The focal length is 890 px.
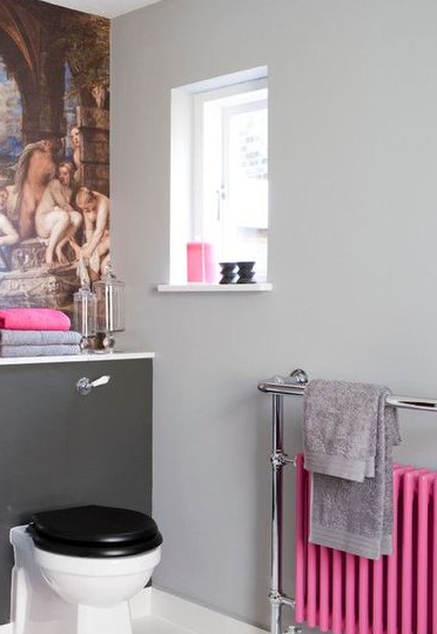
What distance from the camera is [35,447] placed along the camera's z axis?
2.96 meters

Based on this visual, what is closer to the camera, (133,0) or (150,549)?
(150,549)

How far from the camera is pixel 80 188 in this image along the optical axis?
341 cm

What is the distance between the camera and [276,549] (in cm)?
275

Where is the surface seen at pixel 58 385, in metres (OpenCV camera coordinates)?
(-0.55, 0.23, 3.02)

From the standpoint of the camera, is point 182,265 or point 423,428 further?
point 182,265

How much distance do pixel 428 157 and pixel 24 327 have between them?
4.62 feet

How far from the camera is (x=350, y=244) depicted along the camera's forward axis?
8.77 ft

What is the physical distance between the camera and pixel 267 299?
2.92m

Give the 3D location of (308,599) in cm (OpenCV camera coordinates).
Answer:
(27, 83, 262)

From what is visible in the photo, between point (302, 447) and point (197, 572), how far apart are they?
0.69 metres

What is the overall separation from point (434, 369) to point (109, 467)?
1291mm

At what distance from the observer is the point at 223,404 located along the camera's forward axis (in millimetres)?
3074

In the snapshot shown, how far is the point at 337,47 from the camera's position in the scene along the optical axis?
269 centimetres

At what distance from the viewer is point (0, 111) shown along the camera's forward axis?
3.16 m

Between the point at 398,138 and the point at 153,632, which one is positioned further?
the point at 153,632

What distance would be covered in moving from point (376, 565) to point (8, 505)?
4.00ft

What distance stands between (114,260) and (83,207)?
0.24m

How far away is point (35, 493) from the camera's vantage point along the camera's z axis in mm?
2969

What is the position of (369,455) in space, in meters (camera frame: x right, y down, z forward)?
(0.40, 0.37, 2.35)

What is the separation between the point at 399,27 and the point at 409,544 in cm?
144
